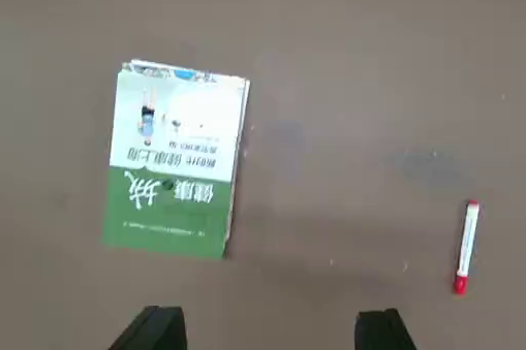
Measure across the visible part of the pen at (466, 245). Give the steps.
Real span ≈ 14.5 cm
Edge pixels: (458, 294), (474, 201)
Span in pixels = √((474 − 458)² + (294 − 201)²) = 94 px
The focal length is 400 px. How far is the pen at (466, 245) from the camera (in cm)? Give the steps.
Distance = focal length × real span ÷ span in pixels = 400 × 14.5 ÷ 94 = 61.7 cm
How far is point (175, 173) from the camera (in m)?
0.564
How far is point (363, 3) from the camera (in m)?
0.568
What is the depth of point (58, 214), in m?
0.606
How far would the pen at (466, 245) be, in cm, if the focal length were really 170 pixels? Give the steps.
Distance = focal length × real span ÷ span in pixels = 170 × 14.5 ÷ 94 = 26.2 cm
